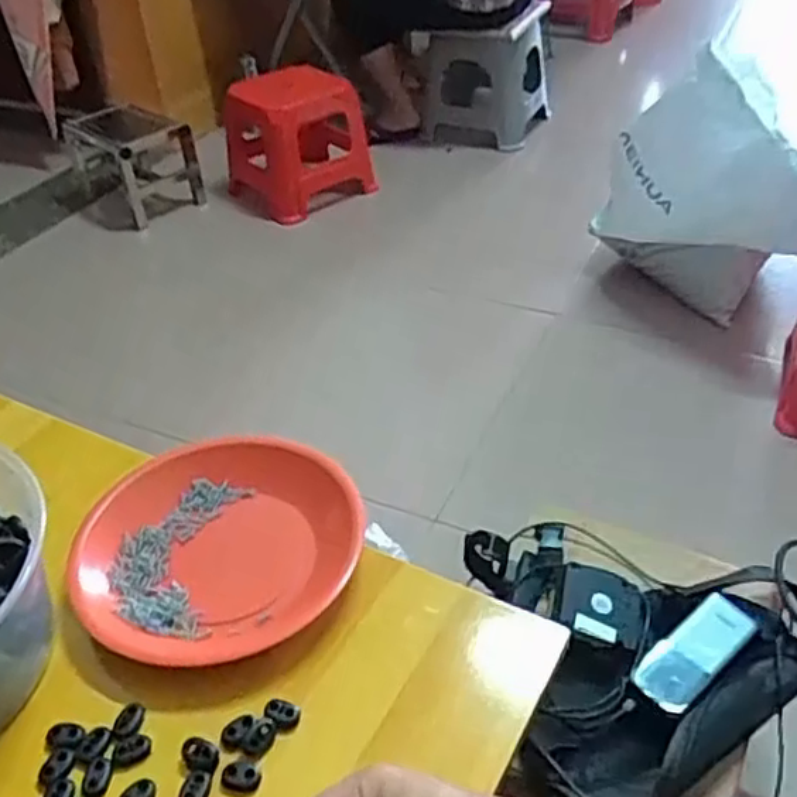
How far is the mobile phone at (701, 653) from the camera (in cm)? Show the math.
Opposite edges: (736, 605), (649, 699)
Real size parallel to the image plane ~ 11.6 cm
Size in pixels = sqrt((736 - 649)**2 + (699 - 605)**2) = 128 px
Focal length ~ 840 px
Distance from the camera = focal length * real size / size in pixels = 840 * 11.6 / 128 = 76.1 cm
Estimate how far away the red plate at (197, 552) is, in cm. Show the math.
Opposite edges: (70, 552), (362, 552)
Real size parallel to the image plane ~ 20.2 cm
Size in pixels = 362 - 70 = 292 px
Distance from the camera = focal length * real size / size in pixels = 840 * 20.2 / 292 = 58.1 cm
